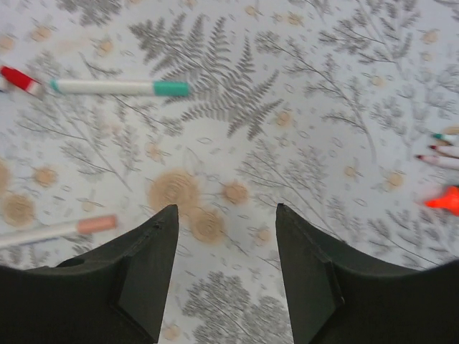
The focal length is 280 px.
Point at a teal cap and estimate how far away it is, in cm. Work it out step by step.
Position in the image: (166, 89)
Opposite edges: (153, 88), (188, 88)
Span in the image = 188 - 153 = 35 px
Real span ~ 3.1 cm
Depth = focal length * real span / span in the image = 280 * 3.1 / 35 = 24.8 cm
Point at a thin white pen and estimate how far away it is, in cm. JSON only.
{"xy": [442, 161], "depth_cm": 25.1}
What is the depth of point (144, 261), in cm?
9.1
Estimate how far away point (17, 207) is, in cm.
25.1
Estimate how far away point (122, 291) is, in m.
0.073
